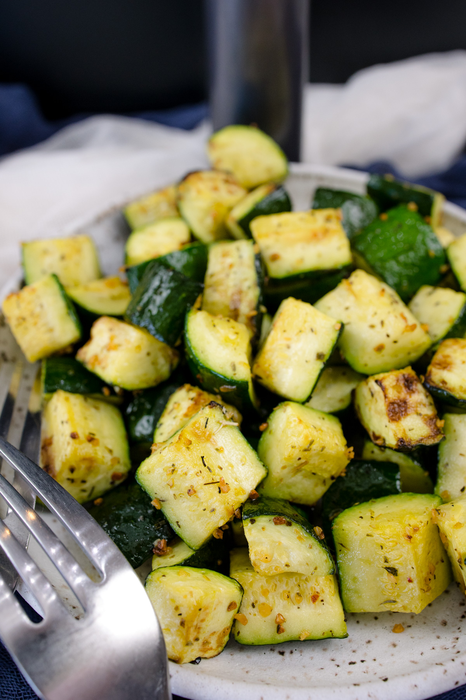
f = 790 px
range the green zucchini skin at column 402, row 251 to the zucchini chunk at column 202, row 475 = 3.3 inches
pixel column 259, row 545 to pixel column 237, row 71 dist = 6.7 inches
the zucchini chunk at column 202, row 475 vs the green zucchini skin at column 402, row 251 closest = the zucchini chunk
